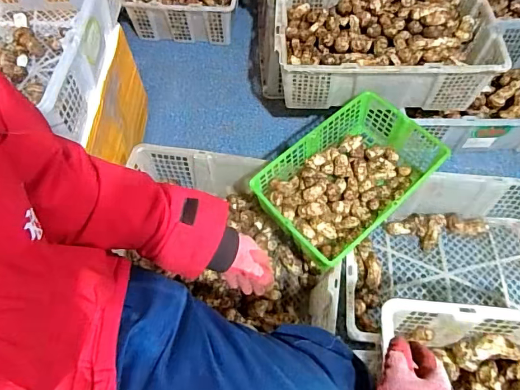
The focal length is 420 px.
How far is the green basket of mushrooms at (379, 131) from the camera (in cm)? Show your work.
Edge pixels: (284, 230), (409, 117)
Actual span ~ 33.1 cm
Span in pixels = sqrt((409 - 284)**2 + (230 - 117)**2) = 169 px
Distance from the camera = focal length * actual span / span in pixels = 420 * 33.1 / 169 = 82.3 cm
